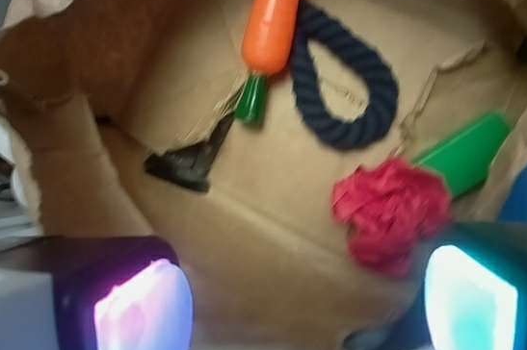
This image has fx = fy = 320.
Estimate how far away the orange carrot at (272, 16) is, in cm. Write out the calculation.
Actual span ≈ 2.8 cm
Edge pixels: (251, 11), (296, 22)
Span in pixels = √((296 − 251)² + (22 − 11)²) = 46 px
Depth = focal length × actual span / span in pixels = 320 × 2.8 / 46 = 19.5 cm
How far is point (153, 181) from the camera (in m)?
0.21
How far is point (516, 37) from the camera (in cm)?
18.3
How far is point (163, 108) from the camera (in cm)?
23.0
